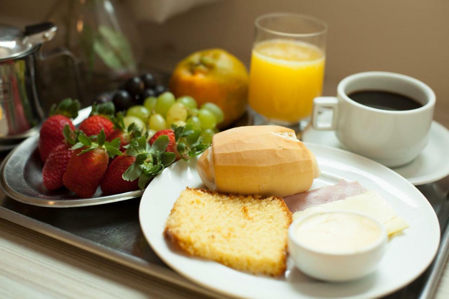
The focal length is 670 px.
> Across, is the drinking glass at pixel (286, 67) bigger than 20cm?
no
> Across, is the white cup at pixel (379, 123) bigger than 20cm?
no
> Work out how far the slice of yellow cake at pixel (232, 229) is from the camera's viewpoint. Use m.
0.467
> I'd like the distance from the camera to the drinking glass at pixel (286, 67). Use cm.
63.3
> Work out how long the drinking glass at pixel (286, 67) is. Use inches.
4.3
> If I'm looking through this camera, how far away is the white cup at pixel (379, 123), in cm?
55.1
